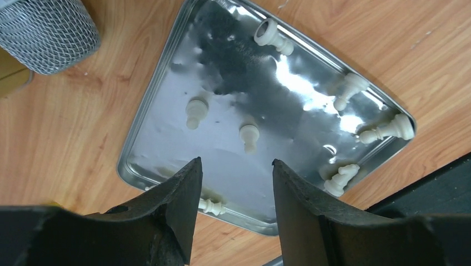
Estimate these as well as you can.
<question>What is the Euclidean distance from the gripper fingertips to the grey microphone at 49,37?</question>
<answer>The grey microphone at 49,37 is 4.5 inches away.</answer>
